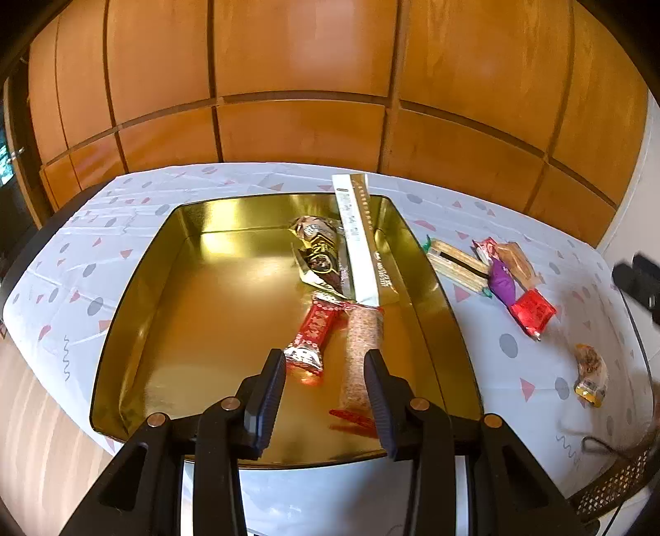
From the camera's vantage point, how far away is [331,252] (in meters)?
0.256

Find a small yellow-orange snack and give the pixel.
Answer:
[592, 371]

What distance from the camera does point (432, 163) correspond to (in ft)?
1.506

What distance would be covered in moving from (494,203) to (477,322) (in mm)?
407

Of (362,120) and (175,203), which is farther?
(362,120)

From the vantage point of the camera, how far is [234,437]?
0.218 feet

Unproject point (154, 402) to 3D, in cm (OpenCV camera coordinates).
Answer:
(-14.5, 9.7, 16.5)

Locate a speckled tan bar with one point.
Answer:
[363,351]

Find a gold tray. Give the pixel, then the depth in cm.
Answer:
(136, 313), 19.3 cm

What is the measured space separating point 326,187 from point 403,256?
219mm

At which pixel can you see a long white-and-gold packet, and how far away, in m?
(360, 243), 0.258 m

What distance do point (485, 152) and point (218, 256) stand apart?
1.786 ft

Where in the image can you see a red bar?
(315, 332)

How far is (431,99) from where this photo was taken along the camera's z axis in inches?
14.02

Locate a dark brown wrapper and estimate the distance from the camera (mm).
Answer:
(319,256), 248 mm

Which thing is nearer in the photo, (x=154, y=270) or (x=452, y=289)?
(x=154, y=270)

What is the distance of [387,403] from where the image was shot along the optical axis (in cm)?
7.8

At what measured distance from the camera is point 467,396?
144mm

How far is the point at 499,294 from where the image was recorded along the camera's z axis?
26.2cm

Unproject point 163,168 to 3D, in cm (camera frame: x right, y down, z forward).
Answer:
(-42.5, -31.7, 51.6)

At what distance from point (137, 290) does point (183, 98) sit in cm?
51.5

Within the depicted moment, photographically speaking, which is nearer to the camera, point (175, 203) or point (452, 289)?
point (452, 289)

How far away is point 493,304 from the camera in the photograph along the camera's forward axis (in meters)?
0.265
